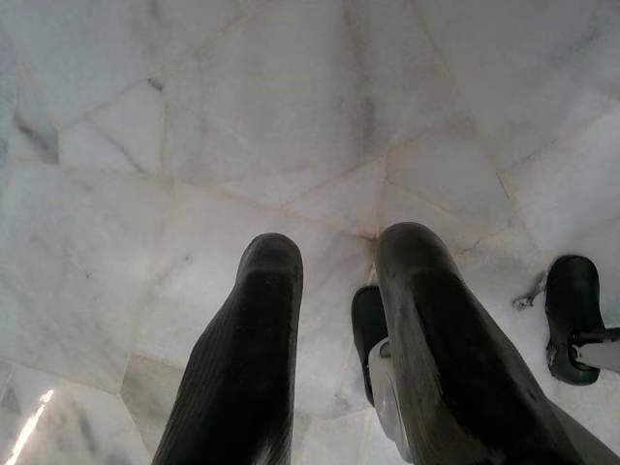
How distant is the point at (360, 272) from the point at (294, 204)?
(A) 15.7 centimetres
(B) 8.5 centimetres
A
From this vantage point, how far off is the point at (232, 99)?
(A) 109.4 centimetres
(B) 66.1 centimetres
B
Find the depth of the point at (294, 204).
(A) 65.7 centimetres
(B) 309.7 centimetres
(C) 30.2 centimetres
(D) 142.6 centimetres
A
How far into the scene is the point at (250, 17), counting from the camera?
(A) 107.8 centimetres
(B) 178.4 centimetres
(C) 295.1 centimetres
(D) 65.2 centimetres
D
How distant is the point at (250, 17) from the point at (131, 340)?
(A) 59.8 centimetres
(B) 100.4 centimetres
A
